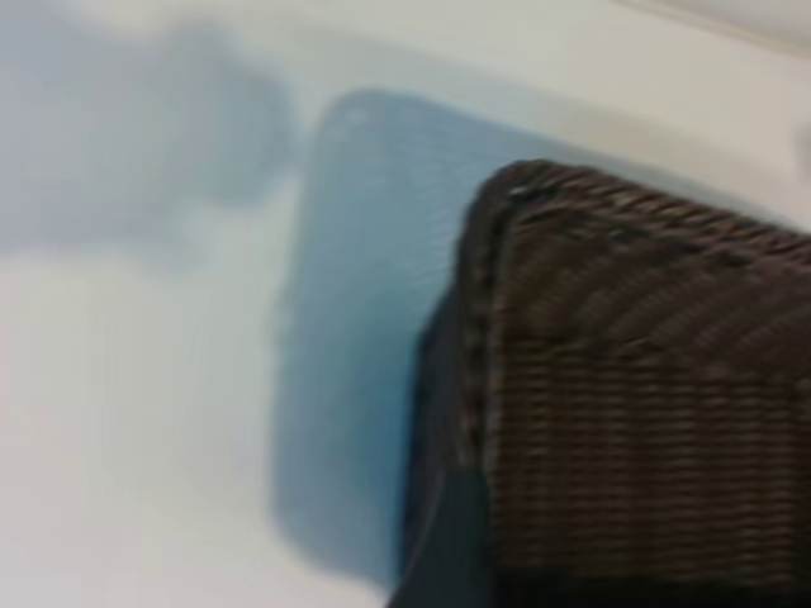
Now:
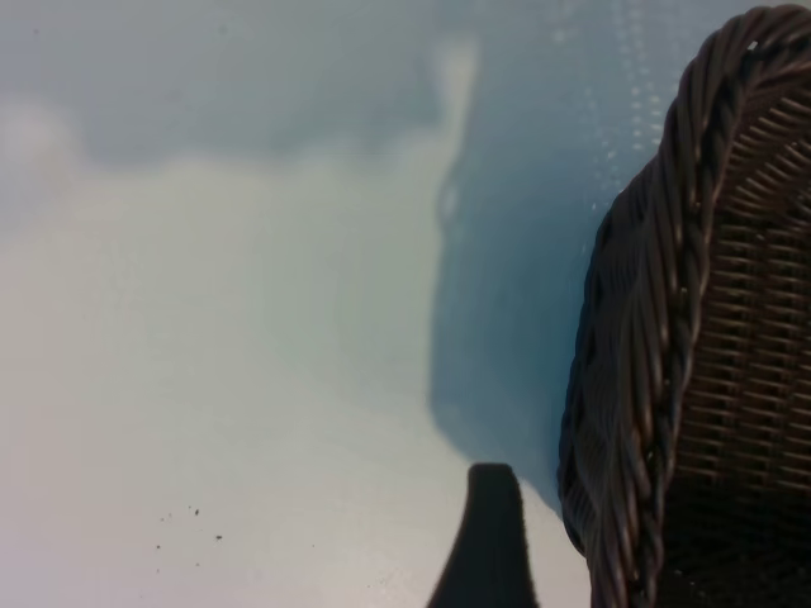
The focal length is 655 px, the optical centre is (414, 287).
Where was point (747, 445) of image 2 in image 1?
[562, 537]
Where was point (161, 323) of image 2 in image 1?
out of view
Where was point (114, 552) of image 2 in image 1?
out of view
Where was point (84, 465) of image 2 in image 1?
out of view
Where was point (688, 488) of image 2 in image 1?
[516, 584]
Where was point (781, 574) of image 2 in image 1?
out of view
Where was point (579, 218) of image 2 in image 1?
[401, 337]
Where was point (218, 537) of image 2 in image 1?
out of view
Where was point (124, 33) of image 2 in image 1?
out of view
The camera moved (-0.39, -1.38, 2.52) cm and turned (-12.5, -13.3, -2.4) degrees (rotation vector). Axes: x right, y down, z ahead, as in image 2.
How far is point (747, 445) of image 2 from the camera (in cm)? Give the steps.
Match in image 1: (562, 537)
Lens distortion: small
Without the rotation = (562, 537) rotated by (12.5, 13.3, 2.4) degrees = (711, 405)
Shift in y = 405 - 445 = -40 px
Pixels from centre = 405 - 287 = 118 px
Depth = (focal length × move down - pixels from centre × move ahead) / shift = (655 × (-1.38) - 118 × 2.52) / (-40) = (-903.9 - 297.36) / (-40) = -1201.26 / (-40) = 30.0 cm
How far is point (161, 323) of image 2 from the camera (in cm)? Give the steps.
Match in image 1: out of view, so can't triangulate
Depth by eye ≈ 24.7 cm
